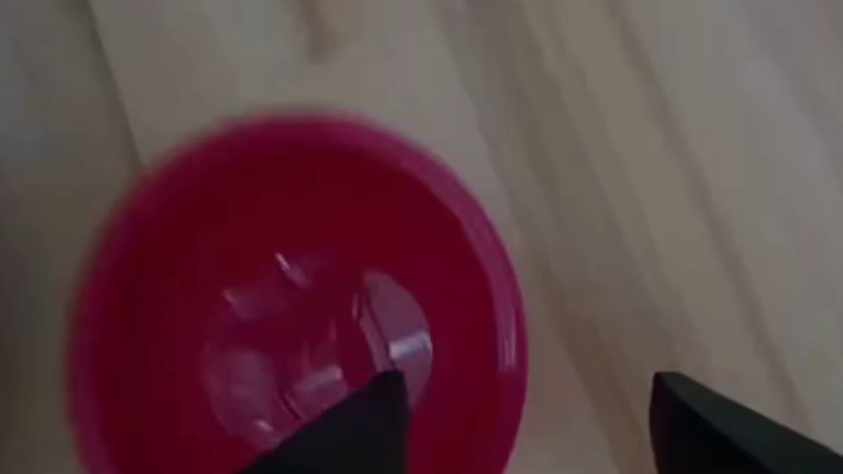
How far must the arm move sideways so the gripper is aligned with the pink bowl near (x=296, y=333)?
6.1 centimetres to the left.
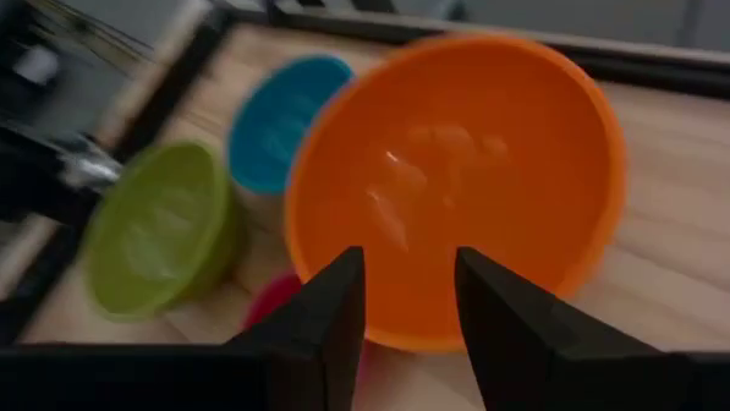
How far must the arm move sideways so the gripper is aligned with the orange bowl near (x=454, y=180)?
5.7 centimetres to the right.
